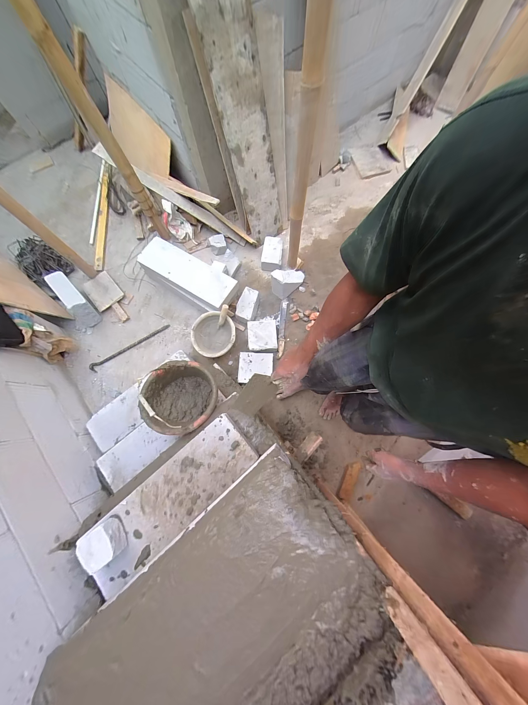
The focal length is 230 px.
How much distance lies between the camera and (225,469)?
77.9 centimetres

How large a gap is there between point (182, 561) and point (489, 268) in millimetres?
791

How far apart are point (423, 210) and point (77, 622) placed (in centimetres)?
124.8

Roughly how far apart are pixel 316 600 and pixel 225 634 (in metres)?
0.223

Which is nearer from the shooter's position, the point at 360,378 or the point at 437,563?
the point at 360,378

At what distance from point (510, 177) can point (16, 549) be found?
4.116 feet

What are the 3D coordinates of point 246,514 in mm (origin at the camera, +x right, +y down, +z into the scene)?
(-46, 415, 581)

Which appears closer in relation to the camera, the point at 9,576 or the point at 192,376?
the point at 9,576

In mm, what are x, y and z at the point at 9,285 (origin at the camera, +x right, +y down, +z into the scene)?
(-1571, -414, 1400)

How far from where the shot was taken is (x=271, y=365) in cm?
138.0

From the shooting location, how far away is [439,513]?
1321 millimetres

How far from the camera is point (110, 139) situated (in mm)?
1144

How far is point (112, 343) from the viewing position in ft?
5.084

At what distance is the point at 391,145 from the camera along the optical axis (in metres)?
1.860

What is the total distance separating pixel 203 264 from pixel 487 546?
2289mm

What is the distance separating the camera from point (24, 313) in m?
1.294

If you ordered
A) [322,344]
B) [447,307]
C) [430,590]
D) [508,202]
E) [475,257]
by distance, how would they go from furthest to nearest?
[430,590] > [322,344] > [447,307] > [475,257] > [508,202]

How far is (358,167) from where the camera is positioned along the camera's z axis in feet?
6.220

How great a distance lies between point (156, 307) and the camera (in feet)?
5.322

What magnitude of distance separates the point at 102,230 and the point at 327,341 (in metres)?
2.179

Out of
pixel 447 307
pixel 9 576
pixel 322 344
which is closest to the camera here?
pixel 447 307

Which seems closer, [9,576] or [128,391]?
[9,576]

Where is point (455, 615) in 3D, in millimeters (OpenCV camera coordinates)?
(972, 1334, 1151)
